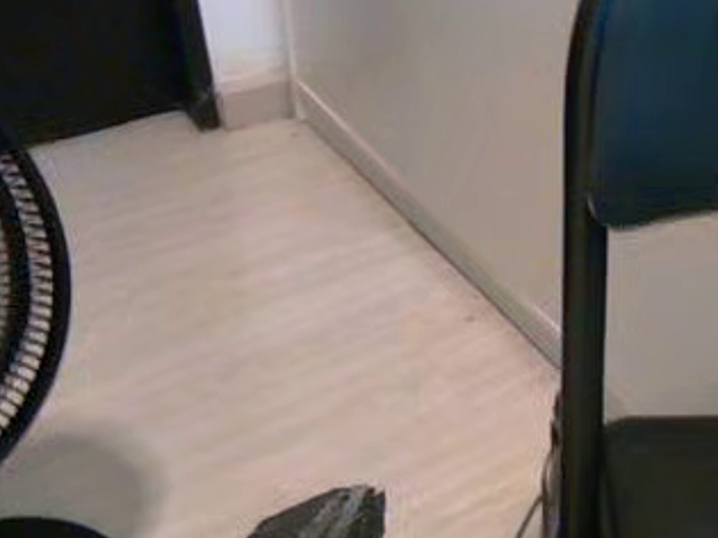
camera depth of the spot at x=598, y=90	38.2 centimetres
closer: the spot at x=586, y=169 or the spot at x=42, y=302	the spot at x=586, y=169
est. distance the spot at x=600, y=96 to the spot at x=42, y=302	43.1 centimetres
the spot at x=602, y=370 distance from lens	42.2 centimetres
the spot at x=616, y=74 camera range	37.9 centimetres
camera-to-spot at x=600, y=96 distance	38.2 centimetres
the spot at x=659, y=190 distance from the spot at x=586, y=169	3.2 centimetres
